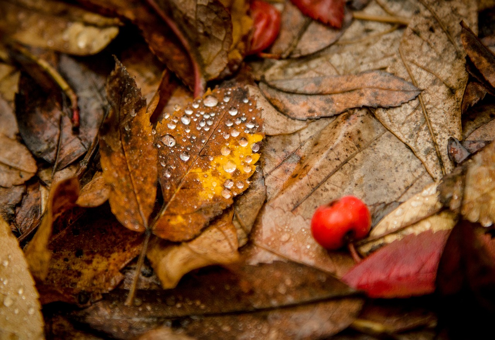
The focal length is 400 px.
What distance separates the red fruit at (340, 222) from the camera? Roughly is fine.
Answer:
0.06 metres.
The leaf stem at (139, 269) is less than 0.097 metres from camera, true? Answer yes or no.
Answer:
Yes.
